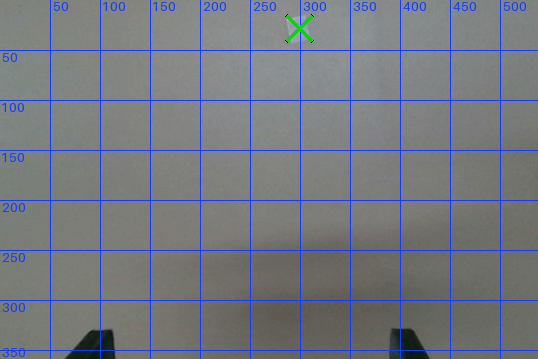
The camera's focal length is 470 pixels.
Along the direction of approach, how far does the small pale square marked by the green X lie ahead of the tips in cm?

Approx. 40.6cm

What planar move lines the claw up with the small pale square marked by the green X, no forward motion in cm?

3.0cm right, 18.7cm up

